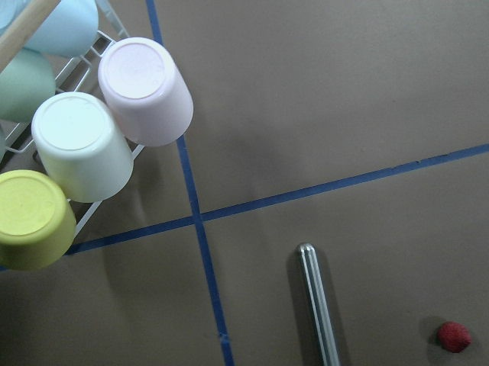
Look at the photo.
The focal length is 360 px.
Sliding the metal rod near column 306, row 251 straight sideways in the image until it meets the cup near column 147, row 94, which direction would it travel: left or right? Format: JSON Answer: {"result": "left"}
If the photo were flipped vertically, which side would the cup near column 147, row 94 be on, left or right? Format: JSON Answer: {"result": "left"}
